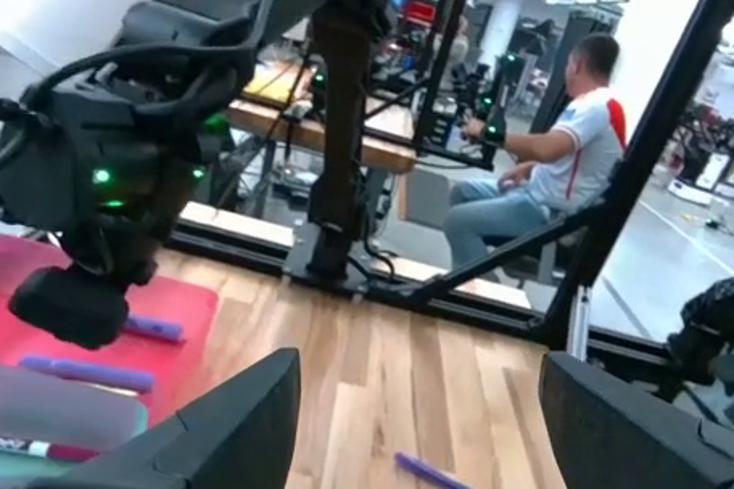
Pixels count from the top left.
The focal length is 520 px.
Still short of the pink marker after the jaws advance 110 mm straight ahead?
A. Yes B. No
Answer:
A. Yes
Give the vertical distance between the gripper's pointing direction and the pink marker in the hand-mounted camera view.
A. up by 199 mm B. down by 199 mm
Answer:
B. down by 199 mm
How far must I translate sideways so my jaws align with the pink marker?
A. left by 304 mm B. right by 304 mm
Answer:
A. left by 304 mm
